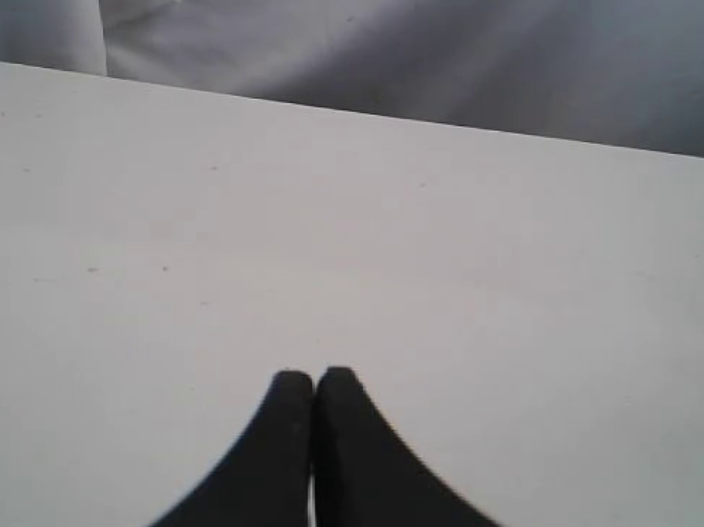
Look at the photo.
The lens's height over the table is 10.3 inches.
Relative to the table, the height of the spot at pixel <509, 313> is 0.0 inches.
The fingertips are 6.6 inches off the table.
